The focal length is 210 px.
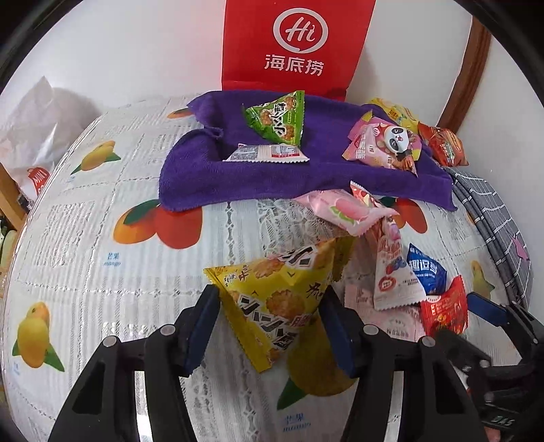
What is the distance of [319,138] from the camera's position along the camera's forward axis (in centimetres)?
26.3

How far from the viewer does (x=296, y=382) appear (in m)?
0.103

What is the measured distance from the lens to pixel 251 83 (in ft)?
0.899

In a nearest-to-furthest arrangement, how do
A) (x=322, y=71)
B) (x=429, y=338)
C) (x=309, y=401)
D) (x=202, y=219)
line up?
(x=429, y=338) < (x=309, y=401) < (x=202, y=219) < (x=322, y=71)

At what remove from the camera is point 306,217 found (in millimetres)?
177

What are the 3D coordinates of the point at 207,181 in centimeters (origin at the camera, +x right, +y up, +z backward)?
(-4.8, 4.3, -15.4)

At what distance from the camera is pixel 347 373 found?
0.063 m

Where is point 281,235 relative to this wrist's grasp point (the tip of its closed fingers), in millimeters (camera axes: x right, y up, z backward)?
(10, 36, -35)

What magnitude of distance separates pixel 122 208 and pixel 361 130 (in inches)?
11.83

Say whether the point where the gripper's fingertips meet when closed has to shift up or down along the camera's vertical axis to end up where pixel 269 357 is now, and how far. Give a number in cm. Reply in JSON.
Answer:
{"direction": "down", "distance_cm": 3.4}

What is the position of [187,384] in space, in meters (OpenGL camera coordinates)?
(-0.048, -0.088, -0.095)

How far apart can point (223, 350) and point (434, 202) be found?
0.304 m

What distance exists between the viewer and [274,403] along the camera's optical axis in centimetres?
9.4

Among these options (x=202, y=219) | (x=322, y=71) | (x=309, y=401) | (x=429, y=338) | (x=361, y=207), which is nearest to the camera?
(x=429, y=338)

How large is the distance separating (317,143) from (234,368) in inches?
10.38

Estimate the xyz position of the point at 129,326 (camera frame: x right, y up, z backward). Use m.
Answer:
(-0.093, -0.061, -0.108)

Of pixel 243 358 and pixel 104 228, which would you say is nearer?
pixel 243 358

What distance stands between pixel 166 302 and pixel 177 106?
0.351 metres

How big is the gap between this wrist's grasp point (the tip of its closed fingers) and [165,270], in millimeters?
74

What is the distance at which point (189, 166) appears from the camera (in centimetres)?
14.8

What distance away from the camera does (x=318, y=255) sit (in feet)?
0.286

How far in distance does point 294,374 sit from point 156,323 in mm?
93

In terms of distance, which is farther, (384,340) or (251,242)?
(251,242)

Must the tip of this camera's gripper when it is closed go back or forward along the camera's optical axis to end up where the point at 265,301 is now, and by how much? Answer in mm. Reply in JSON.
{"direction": "back", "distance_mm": 33}

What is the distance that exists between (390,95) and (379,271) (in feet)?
1.787

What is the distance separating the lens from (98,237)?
14.0 cm
